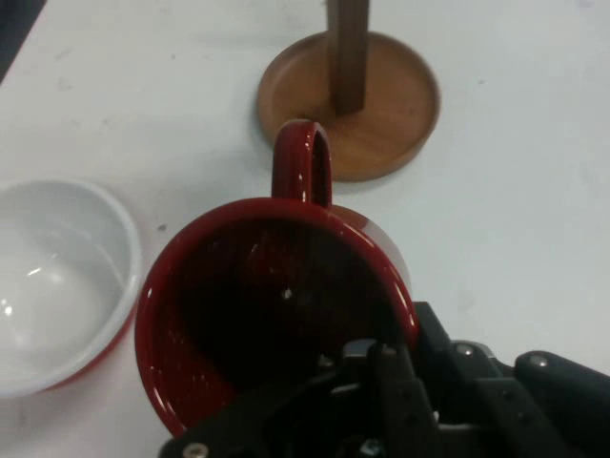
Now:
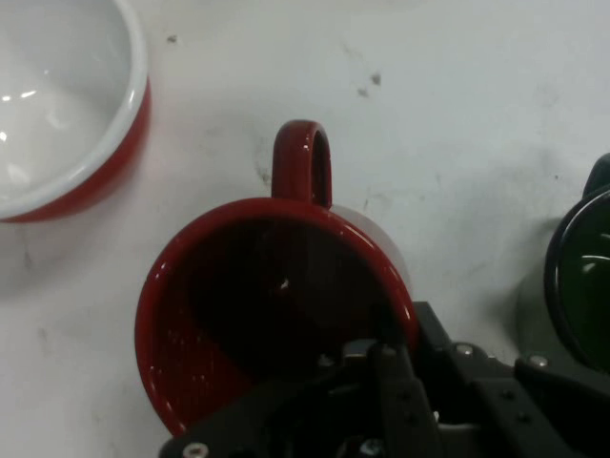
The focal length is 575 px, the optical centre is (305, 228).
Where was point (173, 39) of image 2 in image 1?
[164, 227]
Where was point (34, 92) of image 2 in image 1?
[39, 269]
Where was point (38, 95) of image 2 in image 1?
[43, 272]
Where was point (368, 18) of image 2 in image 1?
hidden
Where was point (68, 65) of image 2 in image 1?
[73, 248]
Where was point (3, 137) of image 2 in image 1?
[8, 311]
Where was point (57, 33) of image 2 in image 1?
[68, 225]
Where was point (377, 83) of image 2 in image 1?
hidden
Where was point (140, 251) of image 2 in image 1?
[121, 416]
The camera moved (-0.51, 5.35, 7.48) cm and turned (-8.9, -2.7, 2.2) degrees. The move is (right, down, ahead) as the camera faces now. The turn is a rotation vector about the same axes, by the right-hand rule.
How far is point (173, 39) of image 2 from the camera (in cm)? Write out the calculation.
Match in image 1: (164, 227)
Lens distortion: small
Without the rotation = (164, 227) rotated by (8.9, 2.7, -2.2) degrees = (189, 142)
Parallax in y = 142 - 39 = 103 px
Pixels from centre = 142 - 228 = -86 px
Depth = (focal length × move down - pixels from centre × move ahead) / parallax = (575 × 5.35 - (-86) × 7.48) / 103 = (3076.25 - (-643.28)) / 103 = 3719.53 / 103 = 36.1 cm
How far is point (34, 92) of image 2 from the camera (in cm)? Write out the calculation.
Match in image 1: (39, 269)
Lens distortion: small
Without the rotation = (39, 269) rotated by (8.9, 2.7, -2.2) degrees = (71, 189)
Parallax in y = 189 - 92 = 97 px
Pixels from centre = 189 - 228 = -39 px
Depth = (focal length × move down - pixels from centre × move ahead) / parallax = (575 × 5.35 - (-39) × 7.48) / 97 = (3076.25 - (-291.72)) / 97 = 3367.97 / 97 = 34.7 cm
